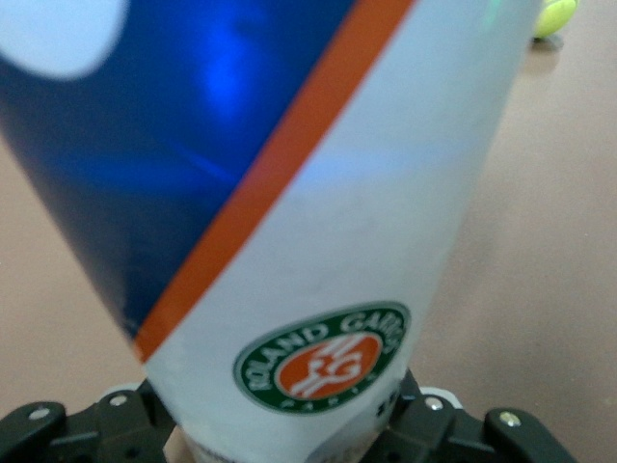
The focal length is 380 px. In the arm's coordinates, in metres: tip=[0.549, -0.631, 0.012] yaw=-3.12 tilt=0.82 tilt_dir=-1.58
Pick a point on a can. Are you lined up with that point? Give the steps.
Can: at (290, 193)
Where the gripper would land if it went straight down: (289, 386)
Gap right in the picture ~ 0.005 m
Gap up in the picture ~ -0.025 m, after correcting for the viewing angle (in raw pixels, the point is above the landing spot)
Picture right, in the arm's axes = (cos(yaw), sin(yaw)) = (cos(-3.12), sin(-3.12)) = (-1.000, -0.022)
Picture up, in the arm's axes = (-sin(yaw), cos(yaw)) = (0.022, -1.000)
Move = gap right * picture right + gap up * picture up = 0.005 * (-1.000, -0.022) + (-0.025) * (0.022, -1.000) = (-0.006, 0.025) m
Target = tip + move = (0.549, -0.631) + (-0.006, 0.025) = (0.543, -0.606) m
Distance to move = sqrt((-0.006)**2 + 0.025**2) = 0.026 m
Lined up (within 0.02 m)? 0.026 >= 0.02, so no
